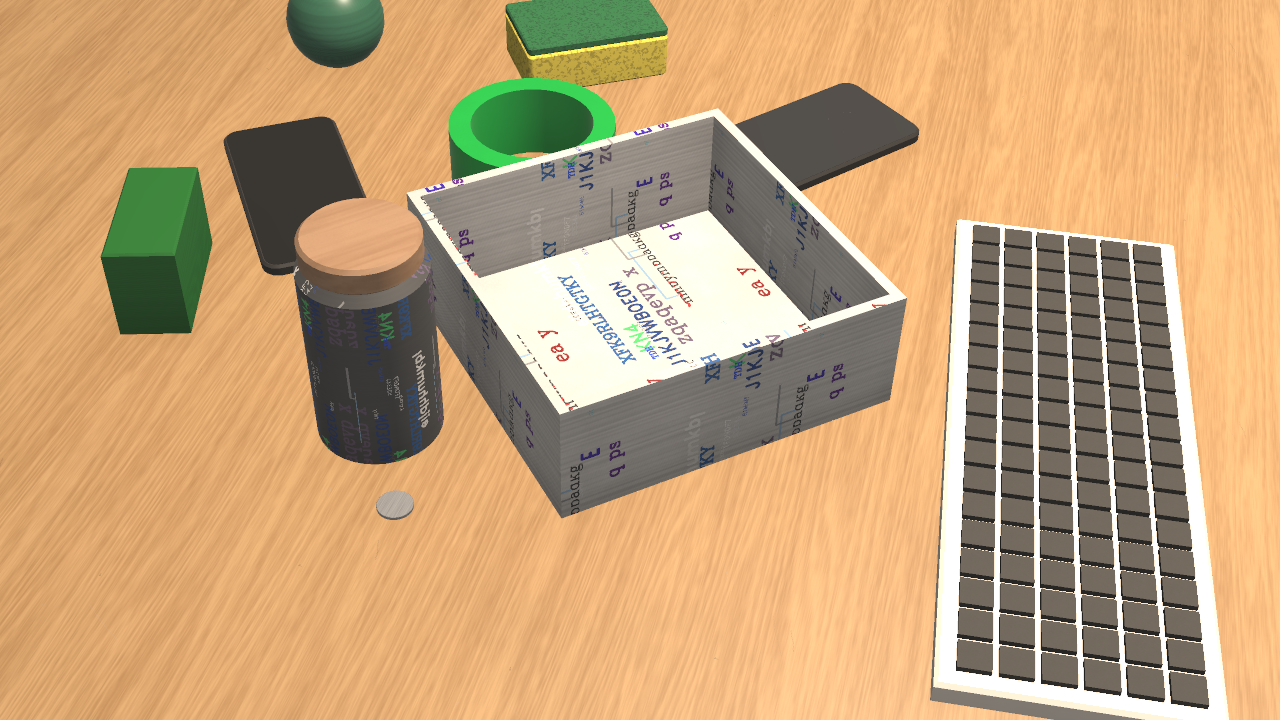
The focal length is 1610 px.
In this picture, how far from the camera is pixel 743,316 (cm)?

92.7

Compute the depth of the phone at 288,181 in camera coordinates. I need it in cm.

100.8

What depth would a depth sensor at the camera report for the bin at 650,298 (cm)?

93.7

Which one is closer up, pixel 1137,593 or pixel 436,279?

pixel 1137,593

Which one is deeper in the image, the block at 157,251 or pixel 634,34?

pixel 634,34

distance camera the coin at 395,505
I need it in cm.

81.1

